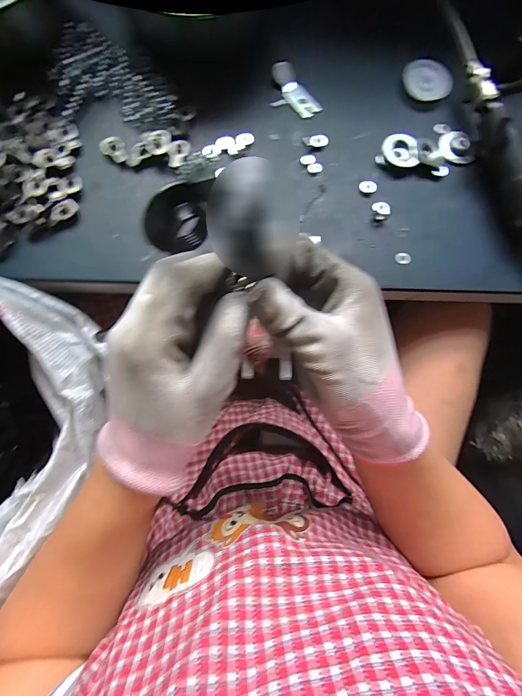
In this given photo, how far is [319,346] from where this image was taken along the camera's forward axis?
17.4 centimetres

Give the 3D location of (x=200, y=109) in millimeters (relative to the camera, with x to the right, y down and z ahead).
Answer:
(-63, -250, 352)

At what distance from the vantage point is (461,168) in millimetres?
372

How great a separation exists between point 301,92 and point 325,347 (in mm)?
342

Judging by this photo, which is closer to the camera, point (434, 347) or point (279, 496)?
point (279, 496)

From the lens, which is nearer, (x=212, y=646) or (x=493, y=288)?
(x=212, y=646)

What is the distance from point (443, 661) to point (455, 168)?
0.43 m

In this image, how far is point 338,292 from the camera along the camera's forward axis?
191mm

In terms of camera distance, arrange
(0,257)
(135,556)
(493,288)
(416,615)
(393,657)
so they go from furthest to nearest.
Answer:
(493,288) > (0,257) > (135,556) > (416,615) > (393,657)

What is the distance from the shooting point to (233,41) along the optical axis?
334 mm

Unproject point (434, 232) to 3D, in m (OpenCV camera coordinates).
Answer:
(0.186, -0.124, 0.360)

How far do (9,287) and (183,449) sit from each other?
24.5cm

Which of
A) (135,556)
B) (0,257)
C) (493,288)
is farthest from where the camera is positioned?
(493,288)

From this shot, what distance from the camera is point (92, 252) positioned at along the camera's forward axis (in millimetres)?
332

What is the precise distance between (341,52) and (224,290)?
384 mm

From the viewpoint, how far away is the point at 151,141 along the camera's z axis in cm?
32.9

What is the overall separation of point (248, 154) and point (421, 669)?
1.340 ft

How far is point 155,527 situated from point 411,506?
0.844ft

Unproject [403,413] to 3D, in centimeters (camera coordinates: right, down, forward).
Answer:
(8.5, 3.9, 19.9)

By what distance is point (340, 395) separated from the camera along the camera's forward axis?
0.608 ft

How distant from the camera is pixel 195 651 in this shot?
16.8 cm

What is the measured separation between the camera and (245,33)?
335 mm

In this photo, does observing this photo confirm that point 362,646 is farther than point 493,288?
No
